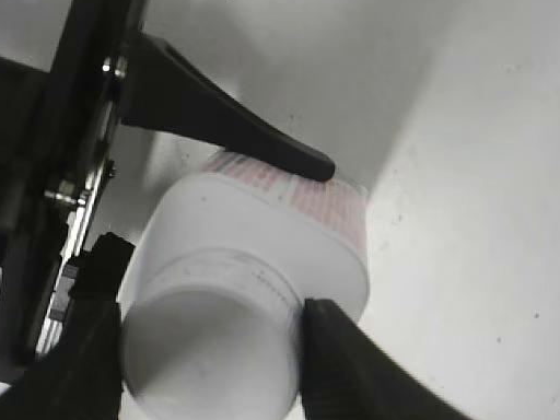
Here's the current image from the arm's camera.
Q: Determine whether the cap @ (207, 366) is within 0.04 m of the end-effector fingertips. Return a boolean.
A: true
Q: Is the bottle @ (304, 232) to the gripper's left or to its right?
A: Right, I think.
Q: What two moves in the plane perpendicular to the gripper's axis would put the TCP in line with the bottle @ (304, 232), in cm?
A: Move 2.1 cm right and 2.3 cm up.
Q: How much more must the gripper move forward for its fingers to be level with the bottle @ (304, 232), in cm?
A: About 0.9 cm, forward only.
